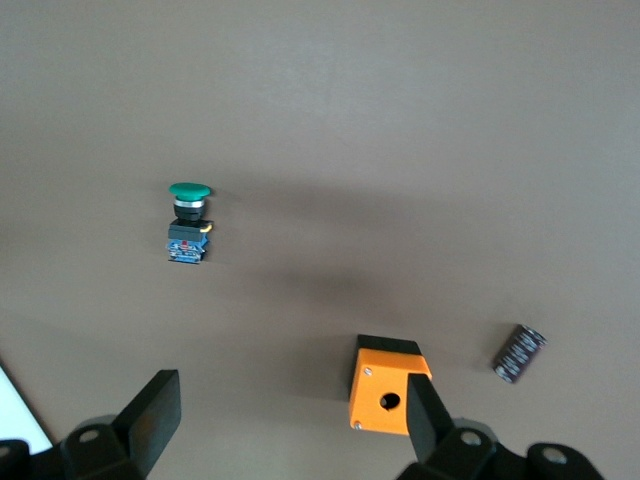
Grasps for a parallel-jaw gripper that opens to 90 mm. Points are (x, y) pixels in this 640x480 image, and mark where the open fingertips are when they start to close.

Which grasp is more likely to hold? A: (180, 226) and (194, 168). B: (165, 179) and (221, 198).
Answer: B

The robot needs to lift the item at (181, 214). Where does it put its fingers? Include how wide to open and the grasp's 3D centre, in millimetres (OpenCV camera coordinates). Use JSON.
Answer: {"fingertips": [[167, 197], [223, 202]], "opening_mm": 58, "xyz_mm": [-131, -43, 397]}

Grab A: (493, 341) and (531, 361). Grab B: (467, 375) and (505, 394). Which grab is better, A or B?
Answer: A

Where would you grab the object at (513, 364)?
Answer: [[490, 375], [539, 322]]

